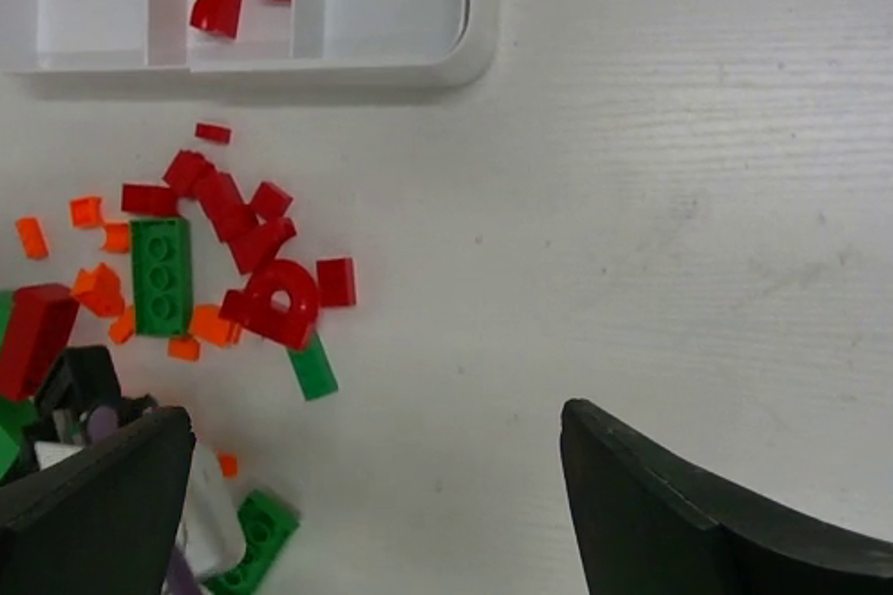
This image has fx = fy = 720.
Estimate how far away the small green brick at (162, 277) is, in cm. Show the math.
Real size: about 6.3 cm
Endpoints: (160, 219), (164, 334)
Apparent size = sqrt((164 - 160)^2 + (334 - 219)^2) = 115 px
Distance from the camera = focal length * real size / apparent size = 720 * 6.3 / 115 = 39.4 cm
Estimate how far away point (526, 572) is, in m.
0.349
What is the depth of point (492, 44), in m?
0.322
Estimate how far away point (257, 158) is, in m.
0.373
